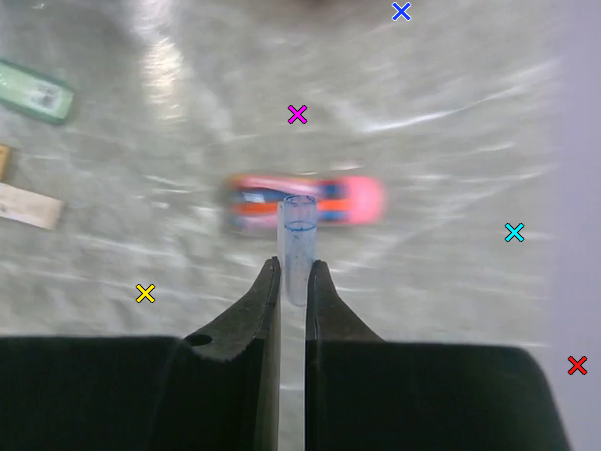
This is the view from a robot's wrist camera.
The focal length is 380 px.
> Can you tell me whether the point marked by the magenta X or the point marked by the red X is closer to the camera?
point marked by the magenta X
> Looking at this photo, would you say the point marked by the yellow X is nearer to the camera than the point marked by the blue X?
yep
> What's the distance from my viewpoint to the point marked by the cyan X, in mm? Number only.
453
